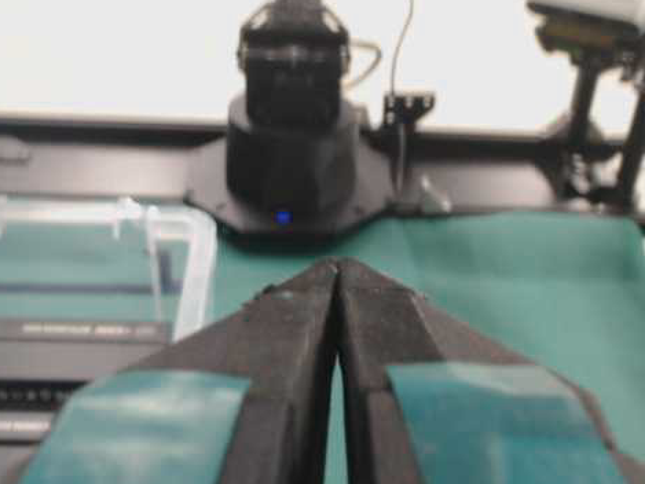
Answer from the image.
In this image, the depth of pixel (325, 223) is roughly 0.698 m.
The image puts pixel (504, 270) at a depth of 0.698 m.
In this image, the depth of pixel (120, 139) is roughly 0.799 m.
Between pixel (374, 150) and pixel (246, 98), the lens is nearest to pixel (246, 98).
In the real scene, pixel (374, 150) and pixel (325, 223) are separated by 0.132 m, point to point.
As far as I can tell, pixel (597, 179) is 0.785 m from the camera.
